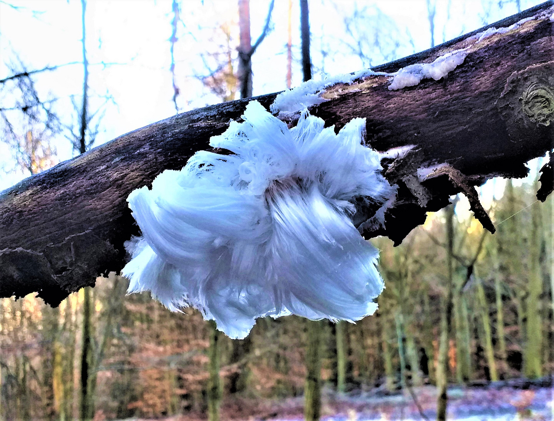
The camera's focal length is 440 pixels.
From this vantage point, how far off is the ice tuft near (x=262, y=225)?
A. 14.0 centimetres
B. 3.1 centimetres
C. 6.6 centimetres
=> A.
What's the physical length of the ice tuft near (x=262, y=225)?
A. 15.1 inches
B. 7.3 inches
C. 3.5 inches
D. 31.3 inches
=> C.
